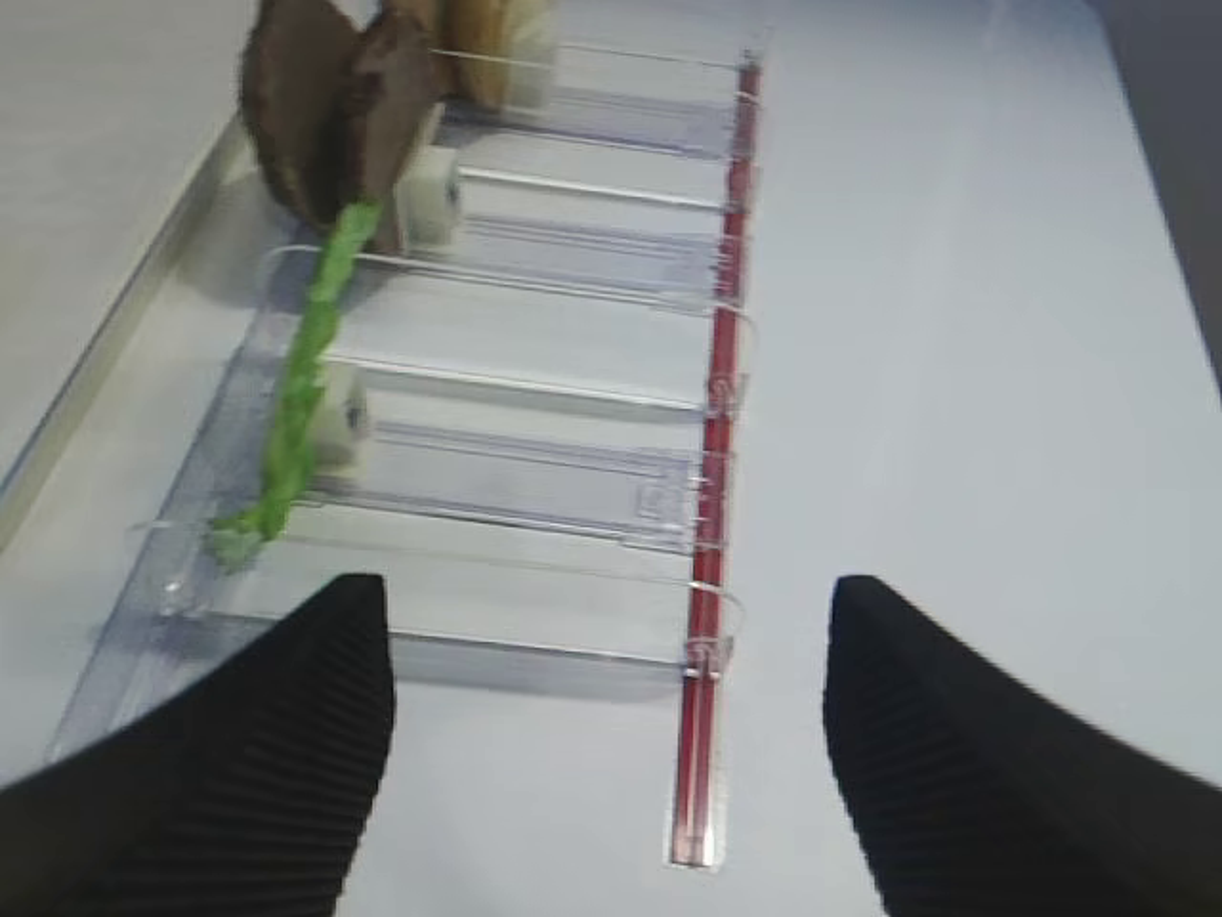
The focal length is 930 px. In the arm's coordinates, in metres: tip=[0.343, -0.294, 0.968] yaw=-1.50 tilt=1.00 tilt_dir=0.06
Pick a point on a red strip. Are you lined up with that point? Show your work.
Red strip: pixel (694, 784)
Where the gripper would land if lowered vertically: (597, 873)
Gap right in the image ≈ 0.029 m
Gap up in the image ≈ 0.024 m
Image right, in the arm's axes = (cos(yaw), sin(yaw)) = (cos(-1.50), sin(-1.50)) = (0.071, -0.997)
Image up, in the arm's axes = (-sin(yaw), cos(yaw)) = (0.997, 0.071)
Move = gap right × image right + gap up × image up = 0.029 × (0.071, -0.997) + 0.024 × (0.997, 0.071) = (0.026, -0.027) m
Target = tip + move = (0.343, -0.294) + (0.026, -0.027) = (0.369, -0.321) m
Distance to move = √(0.026² + (-0.027)²) = 0.037 m
Lined up (within 0.02 m)? 0.037 ≥ 0.02, so no
